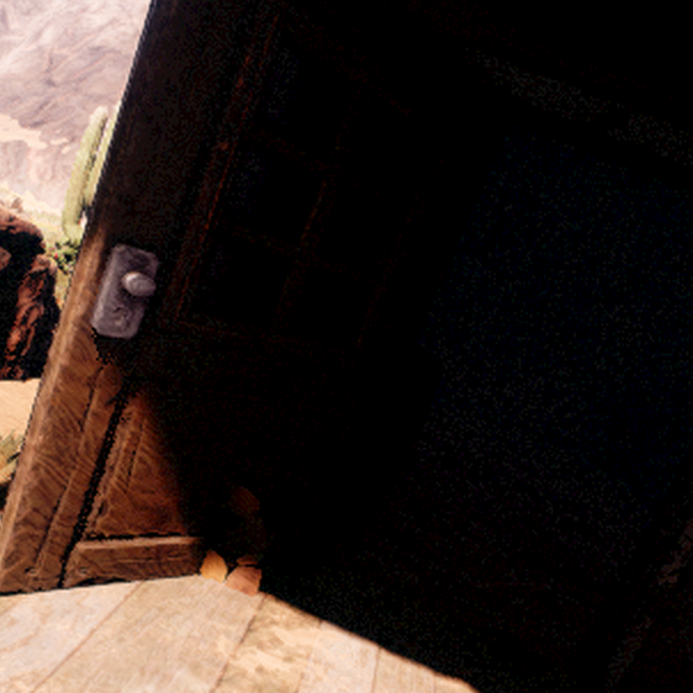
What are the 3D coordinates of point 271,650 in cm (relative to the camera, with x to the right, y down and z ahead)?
(-27, 112, 253)

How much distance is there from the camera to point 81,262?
7.02ft

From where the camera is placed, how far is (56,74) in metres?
41.5

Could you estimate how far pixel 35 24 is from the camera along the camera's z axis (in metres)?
55.7

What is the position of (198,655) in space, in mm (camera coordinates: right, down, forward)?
(-502, 1050, 2331)

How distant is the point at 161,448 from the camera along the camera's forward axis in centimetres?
251

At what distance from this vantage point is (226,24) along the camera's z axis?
2.17 metres

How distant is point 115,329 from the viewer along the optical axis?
220 centimetres

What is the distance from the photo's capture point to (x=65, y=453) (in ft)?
7.36

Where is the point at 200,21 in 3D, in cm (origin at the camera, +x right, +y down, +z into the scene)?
(-40, -85, 211)

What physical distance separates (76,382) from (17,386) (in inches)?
206

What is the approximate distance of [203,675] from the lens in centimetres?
223

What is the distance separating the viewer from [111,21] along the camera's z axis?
43.1 m
